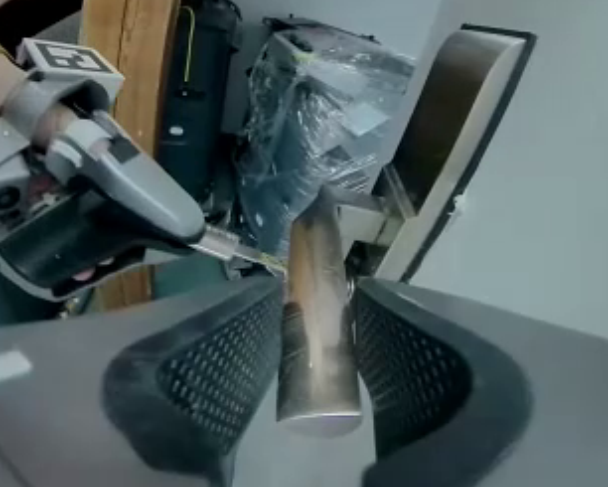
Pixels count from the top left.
How far from the spot at (386, 90) is the spot at (394, 68) (cm)? Return JSON.
=> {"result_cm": 7.1}
Depth reading at the spot at (308, 356) (cm)? Return JSON.
=> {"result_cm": 11.8}
Give the pixel coordinates of a metal door handle. Return JSON.
=> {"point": [324, 364]}
